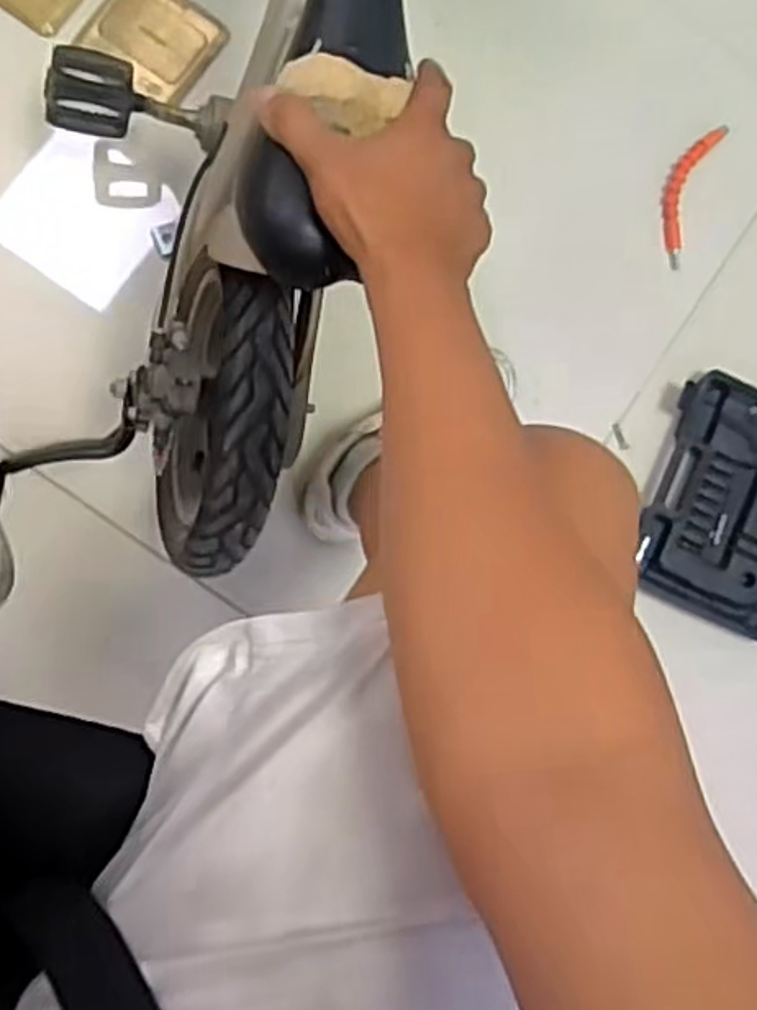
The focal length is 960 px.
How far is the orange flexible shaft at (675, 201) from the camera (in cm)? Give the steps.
Edges: (725, 125), (672, 269)
Physical span ≈ 16.2 cm
Span in the image = √((725 − 672)² + (269 − 125)²) = 153 px
Depth = focal length × physical span ÷ span in the image = 960 × 16.2 ÷ 153 = 101.6 cm
